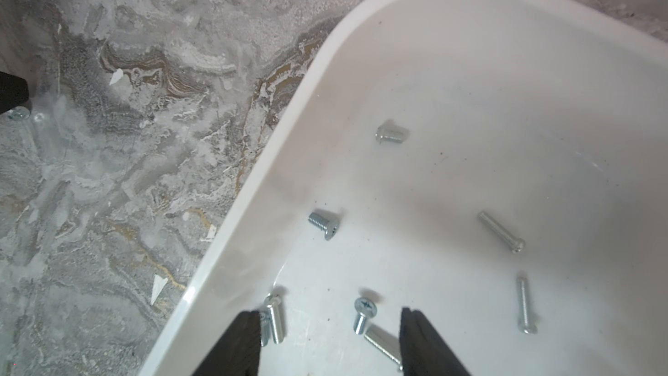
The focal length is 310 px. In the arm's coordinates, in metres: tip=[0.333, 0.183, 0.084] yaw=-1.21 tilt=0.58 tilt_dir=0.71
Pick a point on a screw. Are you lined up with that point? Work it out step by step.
Screw: pixel (516, 244)
Spot straight below the gripper: (364, 262)
Offset right in the picture ≈ 0.075 m
Offset up in the picture ≈ 0.014 m
Picture right, in the arm's axes = (cos(yaw), sin(yaw)) = (cos(-1.21), sin(-1.21)) = (0.353, -0.936)
Picture up, in the arm's axes = (-sin(yaw), cos(yaw)) = (0.936, 0.353)
Move = offset right * picture right + offset up * picture up = 0.075 * (0.353, -0.936) + 0.014 * (0.936, 0.353) = (0.040, -0.065) m
Goal = tip + move = (0.333, 0.183) + (0.040, -0.065) = (0.373, 0.118) m
Length of the move = sqrt(0.040^2 + (-0.065)^2) = 0.076 m
Lined up (within 0.02 m)? 0.076 >= 0.02, so no
